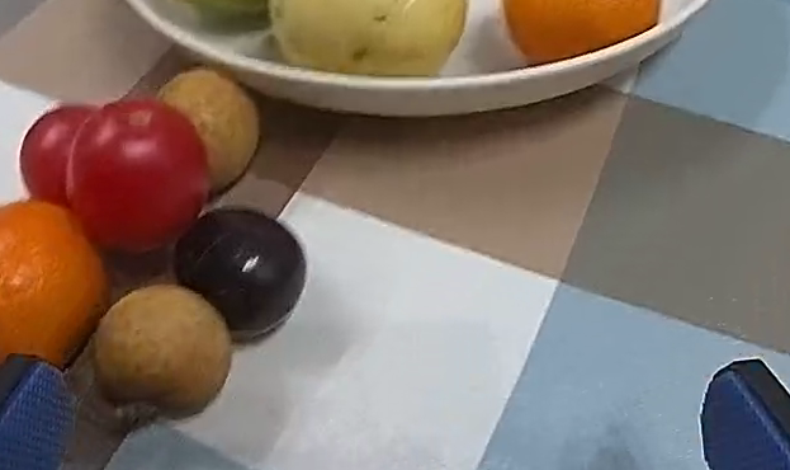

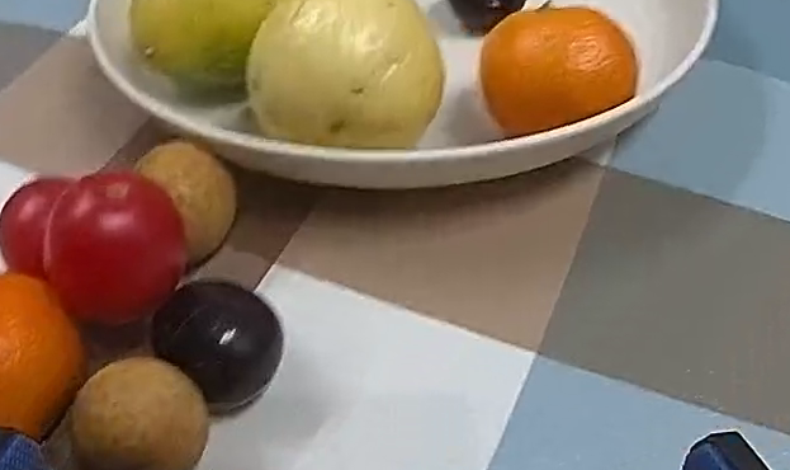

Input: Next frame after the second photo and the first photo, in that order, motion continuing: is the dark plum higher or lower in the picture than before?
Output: higher
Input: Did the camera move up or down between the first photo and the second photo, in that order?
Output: up
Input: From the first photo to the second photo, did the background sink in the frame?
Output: yes
